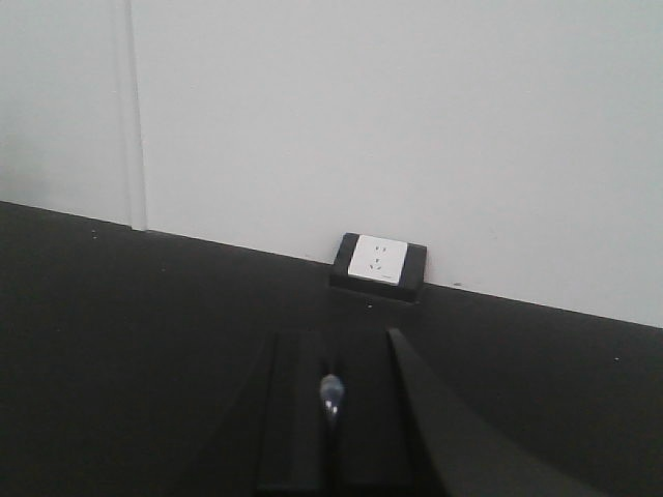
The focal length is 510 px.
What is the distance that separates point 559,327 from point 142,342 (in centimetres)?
59.7

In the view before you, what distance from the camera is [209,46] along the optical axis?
87.4 centimetres

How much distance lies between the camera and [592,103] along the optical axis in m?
0.729

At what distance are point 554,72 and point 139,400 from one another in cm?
68.6

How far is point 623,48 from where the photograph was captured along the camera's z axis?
2.286 feet

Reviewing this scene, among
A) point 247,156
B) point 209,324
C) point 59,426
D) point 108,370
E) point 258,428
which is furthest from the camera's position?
point 247,156

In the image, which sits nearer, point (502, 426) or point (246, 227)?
point (502, 426)

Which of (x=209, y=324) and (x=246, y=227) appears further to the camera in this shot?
(x=246, y=227)

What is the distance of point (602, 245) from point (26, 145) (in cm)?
109.5

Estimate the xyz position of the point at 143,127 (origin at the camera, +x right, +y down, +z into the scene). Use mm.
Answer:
(-350, -197, 965)

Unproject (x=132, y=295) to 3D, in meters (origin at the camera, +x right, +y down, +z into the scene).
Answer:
(-0.296, 0.094, 0.769)

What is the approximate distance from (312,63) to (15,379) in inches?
23.63

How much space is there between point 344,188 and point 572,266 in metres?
0.386

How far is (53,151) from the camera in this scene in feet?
3.435

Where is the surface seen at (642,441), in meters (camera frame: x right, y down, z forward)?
(0.336, 0.225, 0.552)

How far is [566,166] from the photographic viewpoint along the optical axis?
2.511ft

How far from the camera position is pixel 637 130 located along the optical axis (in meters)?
0.723

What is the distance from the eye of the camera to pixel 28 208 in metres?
1.103

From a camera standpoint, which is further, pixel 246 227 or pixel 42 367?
pixel 246 227

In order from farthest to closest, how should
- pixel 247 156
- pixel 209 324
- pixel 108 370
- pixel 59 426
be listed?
pixel 247 156, pixel 209 324, pixel 108 370, pixel 59 426

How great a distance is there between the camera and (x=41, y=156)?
1059 mm

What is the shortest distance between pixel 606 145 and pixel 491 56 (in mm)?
209

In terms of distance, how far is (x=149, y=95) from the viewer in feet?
3.079
